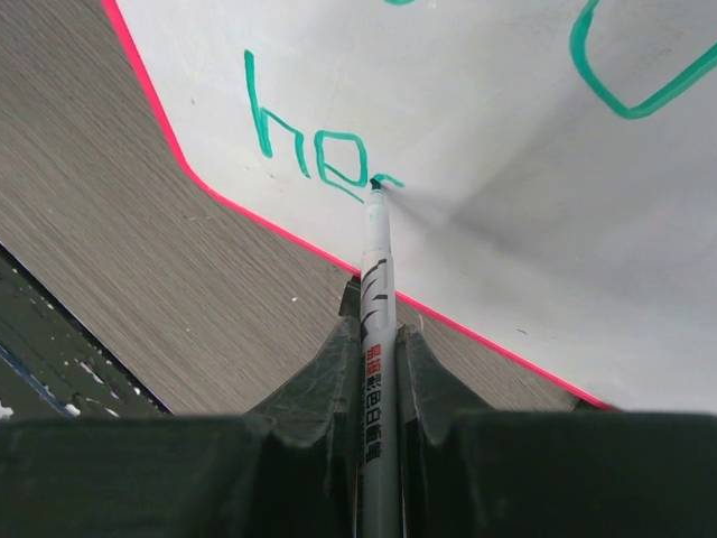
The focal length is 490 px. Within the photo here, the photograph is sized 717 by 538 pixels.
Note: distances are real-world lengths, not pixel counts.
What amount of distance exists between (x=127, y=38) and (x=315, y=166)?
7.6 centimetres

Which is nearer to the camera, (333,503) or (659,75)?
(333,503)

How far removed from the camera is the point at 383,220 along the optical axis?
159mm

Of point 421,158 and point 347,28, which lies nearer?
point 347,28

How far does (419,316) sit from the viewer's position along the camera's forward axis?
0.276m

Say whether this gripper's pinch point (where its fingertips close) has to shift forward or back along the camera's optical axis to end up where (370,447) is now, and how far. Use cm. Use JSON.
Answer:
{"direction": "back", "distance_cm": 4.8}

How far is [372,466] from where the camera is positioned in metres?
0.098

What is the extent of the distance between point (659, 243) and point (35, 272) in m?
0.364

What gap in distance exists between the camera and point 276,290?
11.64 inches

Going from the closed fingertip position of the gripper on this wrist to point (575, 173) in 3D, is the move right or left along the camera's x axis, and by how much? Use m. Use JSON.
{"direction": "right", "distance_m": 0.049}

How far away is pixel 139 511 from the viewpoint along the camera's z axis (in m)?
0.032

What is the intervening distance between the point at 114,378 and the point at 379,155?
27.7 cm

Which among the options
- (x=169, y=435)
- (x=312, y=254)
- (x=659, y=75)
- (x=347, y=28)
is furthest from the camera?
(x=312, y=254)

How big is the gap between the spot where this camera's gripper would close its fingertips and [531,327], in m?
0.090

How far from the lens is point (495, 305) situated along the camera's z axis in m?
0.207

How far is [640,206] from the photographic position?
11.8 cm

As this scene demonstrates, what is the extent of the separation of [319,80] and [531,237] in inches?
3.21

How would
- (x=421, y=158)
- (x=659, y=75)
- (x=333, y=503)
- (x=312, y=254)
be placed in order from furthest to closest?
(x=312, y=254), (x=421, y=158), (x=659, y=75), (x=333, y=503)

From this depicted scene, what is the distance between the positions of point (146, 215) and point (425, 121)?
225mm

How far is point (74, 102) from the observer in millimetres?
298

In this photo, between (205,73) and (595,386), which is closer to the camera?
(205,73)

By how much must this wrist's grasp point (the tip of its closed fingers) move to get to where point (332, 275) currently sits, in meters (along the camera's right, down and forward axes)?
(-0.022, -0.016, 0.135)

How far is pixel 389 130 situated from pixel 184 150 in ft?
0.400

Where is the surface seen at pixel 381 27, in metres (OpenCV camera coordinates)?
(0.006, -0.058, 0.117)

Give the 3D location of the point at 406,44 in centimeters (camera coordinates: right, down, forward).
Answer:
(1.2, -5.5, 11.8)

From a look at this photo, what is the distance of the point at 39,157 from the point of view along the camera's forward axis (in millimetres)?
313

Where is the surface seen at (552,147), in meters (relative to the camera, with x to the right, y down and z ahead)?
(0.049, -0.030, 0.118)
